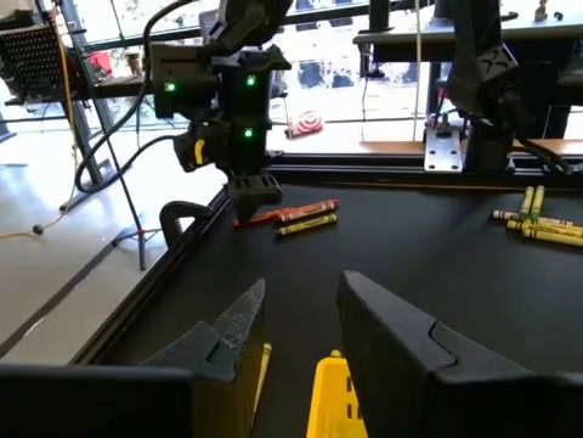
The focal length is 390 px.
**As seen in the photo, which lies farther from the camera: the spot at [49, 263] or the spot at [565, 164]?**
the spot at [49, 263]

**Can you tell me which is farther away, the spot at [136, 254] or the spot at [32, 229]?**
the spot at [32, 229]

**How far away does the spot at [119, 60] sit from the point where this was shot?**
7.8 feet

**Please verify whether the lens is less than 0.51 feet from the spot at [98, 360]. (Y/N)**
N

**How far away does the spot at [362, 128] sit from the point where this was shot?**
10.2 feet

